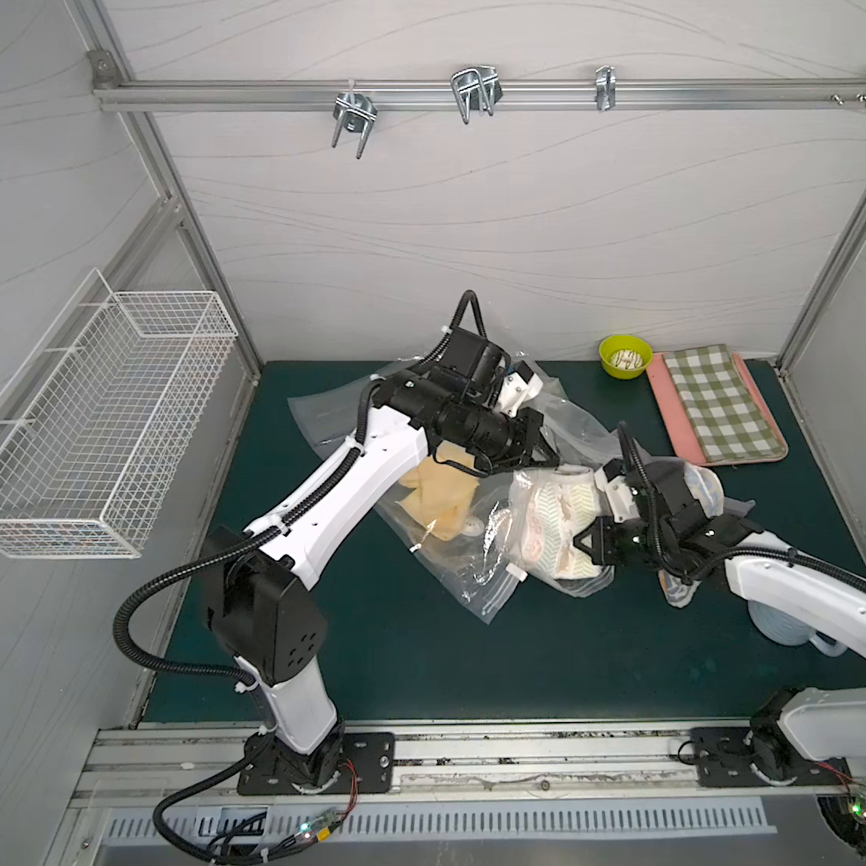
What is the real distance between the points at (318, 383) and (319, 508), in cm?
75.9
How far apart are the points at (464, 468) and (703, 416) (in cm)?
66.5
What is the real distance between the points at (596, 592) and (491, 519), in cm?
20.8
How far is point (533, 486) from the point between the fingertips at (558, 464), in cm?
6.0
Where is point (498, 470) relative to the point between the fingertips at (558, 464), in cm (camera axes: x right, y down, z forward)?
-8.2, 0.4, -4.2
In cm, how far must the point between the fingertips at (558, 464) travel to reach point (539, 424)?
9.6
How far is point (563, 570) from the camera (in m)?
0.84
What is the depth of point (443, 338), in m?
0.64
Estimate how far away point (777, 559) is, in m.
0.56
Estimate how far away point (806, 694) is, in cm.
65.5
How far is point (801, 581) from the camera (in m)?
0.54
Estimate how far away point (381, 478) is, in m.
0.52
